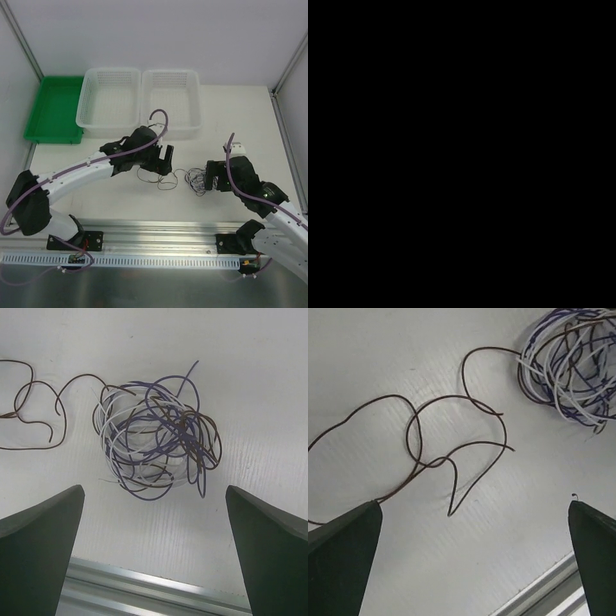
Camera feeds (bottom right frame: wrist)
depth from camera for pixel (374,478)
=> around 26.9 centimeters
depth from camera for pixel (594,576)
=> around 11.3 centimeters
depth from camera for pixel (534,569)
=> around 32.1 centimeters
